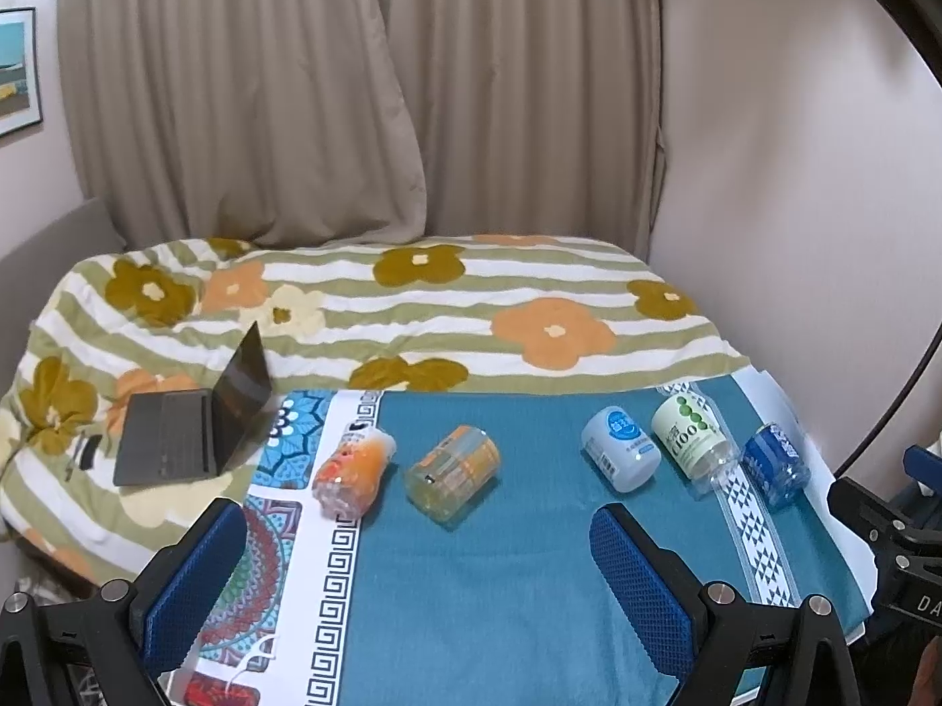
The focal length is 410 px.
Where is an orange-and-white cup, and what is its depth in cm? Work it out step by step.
Pixel: (355, 470)
Opposite edges: (328, 458), (378, 489)
Apparent size = √((378 - 328)² + (489 - 458)²) = 59 px
Real size ≈ 5.4 cm
Distance = focal length · real size / apparent size = 410 · 5.4 / 59 = 37.5 cm
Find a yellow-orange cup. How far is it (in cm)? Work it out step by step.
Pixel: (454, 473)
Opposite edges: (418, 508), (489, 437)
Apparent size = √((489 - 418)² + (508 - 437)²) = 100 px
Real size ≈ 9.4 cm
Distance = focal length · real size / apparent size = 410 · 9.4 / 100 = 38.5 cm
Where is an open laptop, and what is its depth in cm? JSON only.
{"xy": [199, 418], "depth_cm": 77.1}
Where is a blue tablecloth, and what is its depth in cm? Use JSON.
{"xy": [491, 613], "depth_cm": 30.5}
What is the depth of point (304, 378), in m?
0.842
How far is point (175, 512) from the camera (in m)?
0.594
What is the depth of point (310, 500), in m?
0.400
